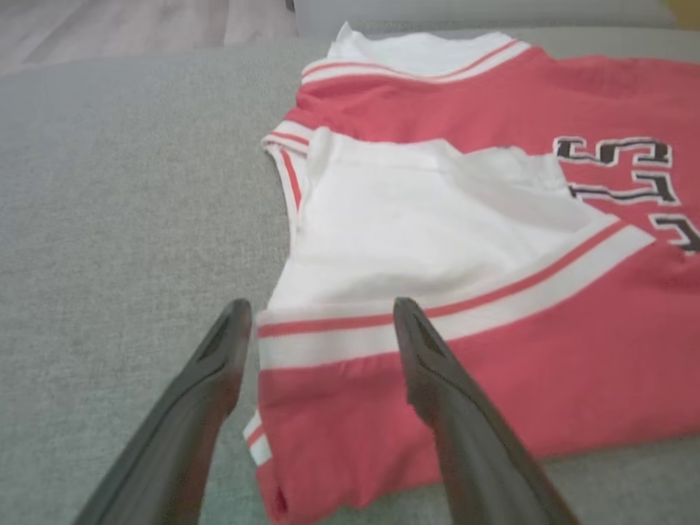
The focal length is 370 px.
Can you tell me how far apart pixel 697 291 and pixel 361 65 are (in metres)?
0.206

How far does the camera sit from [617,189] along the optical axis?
18.7 centimetres

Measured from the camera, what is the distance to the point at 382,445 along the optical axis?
10.9 centimetres

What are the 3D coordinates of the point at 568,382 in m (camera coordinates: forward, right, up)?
(0.123, 0.072, -0.040)

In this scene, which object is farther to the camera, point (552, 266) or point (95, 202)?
point (95, 202)

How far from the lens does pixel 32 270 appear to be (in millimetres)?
145

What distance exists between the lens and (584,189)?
183mm

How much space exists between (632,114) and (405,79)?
13.5 centimetres

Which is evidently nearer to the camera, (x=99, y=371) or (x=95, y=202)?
(x=99, y=371)

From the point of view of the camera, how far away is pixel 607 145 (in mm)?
208

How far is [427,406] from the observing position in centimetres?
8.2

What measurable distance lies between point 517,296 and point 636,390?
0.048 metres

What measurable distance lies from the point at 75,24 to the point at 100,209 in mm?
1910

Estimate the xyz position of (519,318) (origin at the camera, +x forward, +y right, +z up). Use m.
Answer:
(0.134, 0.061, -0.020)

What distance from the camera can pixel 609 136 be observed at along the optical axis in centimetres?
21.2

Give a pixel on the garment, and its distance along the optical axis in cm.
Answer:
(514, 294), 13.9 cm

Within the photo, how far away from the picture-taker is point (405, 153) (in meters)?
0.186

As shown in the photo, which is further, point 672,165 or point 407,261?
point 672,165
